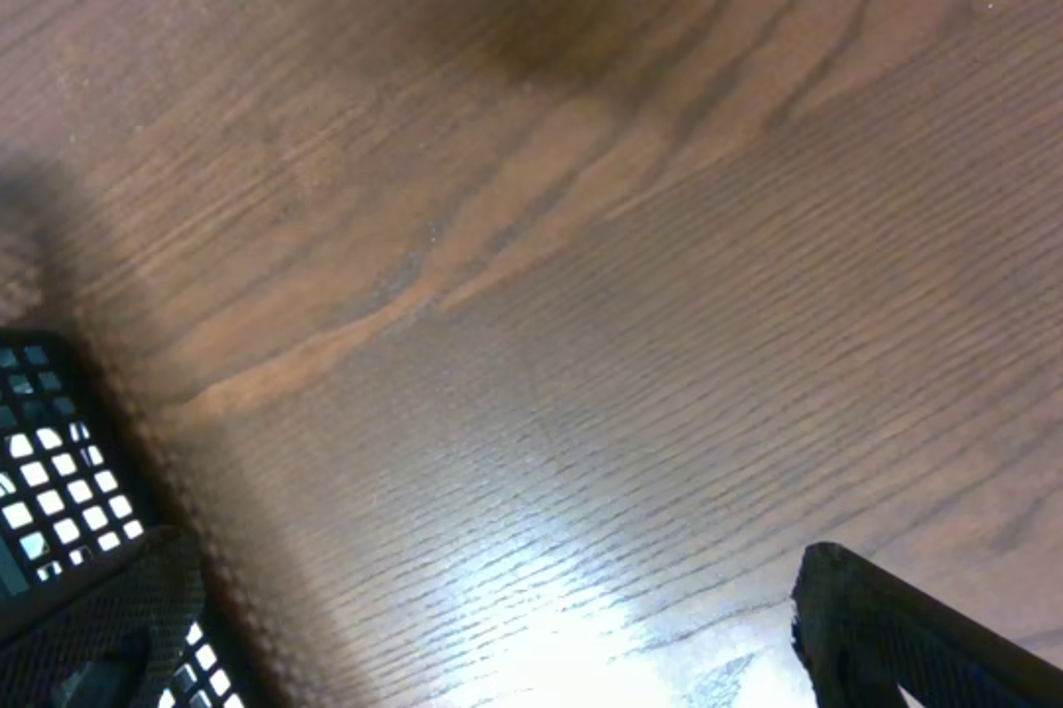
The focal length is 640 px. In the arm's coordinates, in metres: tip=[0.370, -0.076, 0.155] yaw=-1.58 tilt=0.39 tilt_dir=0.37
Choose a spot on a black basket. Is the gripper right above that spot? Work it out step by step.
Black basket: pixel (10, 494)
Spot straight below the gripper: (556, 410)
Error right in the picture ~ -0.185 m
Error up in the picture ~ -0.024 m
Picture right, in the arm's axes = (cos(yaw), sin(yaw)) = (cos(-1.58), sin(-1.58)) = (-0.009, -1.000)
Picture up, in the arm's axes = (-sin(yaw), cos(yaw)) = (1.000, -0.009)
Move = error right * picture right + error up * picture up = -0.185 * (-0.009, -1.000) + (-0.024) * (1.000, -0.009) = (-0.022, 0.185) m
Target = tip + move = (0.370, -0.076) + (-0.022, 0.185) = (0.348, 0.109) m
Length of the move = sqrt((-0.022)**2 + 0.185**2) = 0.186 m
Lined up (within 0.02 m)? 0.186 >= 0.02, so no
